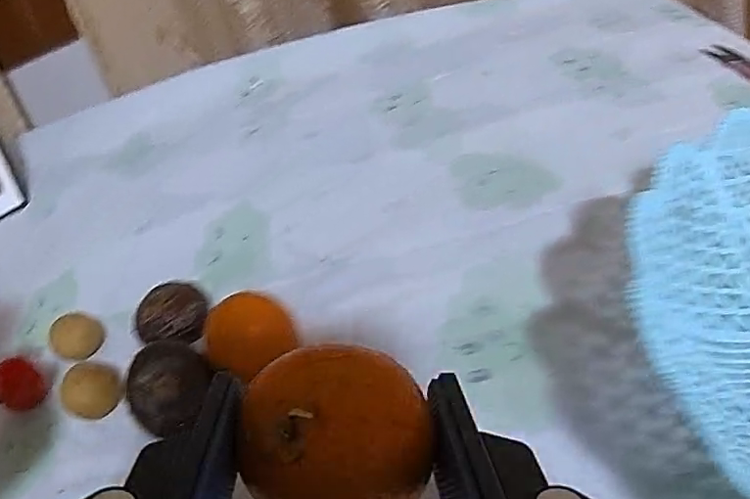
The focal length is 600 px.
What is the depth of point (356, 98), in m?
0.43
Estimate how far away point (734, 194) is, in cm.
20.2
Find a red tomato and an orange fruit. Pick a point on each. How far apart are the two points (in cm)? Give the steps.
Red tomato: at (19, 384), depth ~ 26.1 cm
Orange fruit: at (252, 331), depth ~ 22.6 cm
Difference in the image plane ~ 12.8 cm
Depth difference = 26.1 - 22.6 = 3.5 cm
Total distance = sqrt(difference in the image plane**2 + depth difference**2) = sqrt(12.8**2 + 3.5**2) = 13.3 cm
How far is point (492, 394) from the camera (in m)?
0.21
